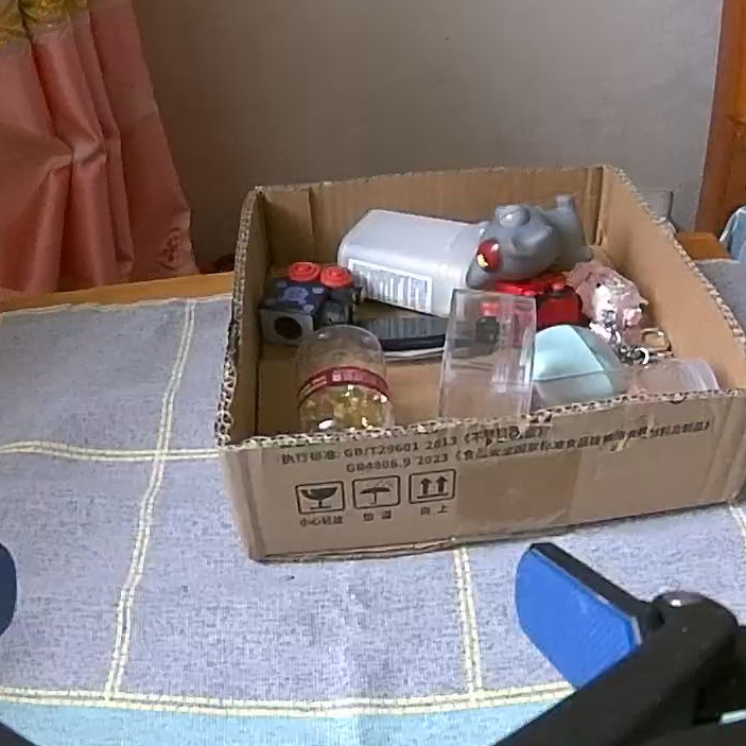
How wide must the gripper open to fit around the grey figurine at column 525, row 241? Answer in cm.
4.1 cm
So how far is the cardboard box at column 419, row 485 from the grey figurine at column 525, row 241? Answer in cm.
15.9 cm
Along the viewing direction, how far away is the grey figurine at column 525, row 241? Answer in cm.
40.4 cm
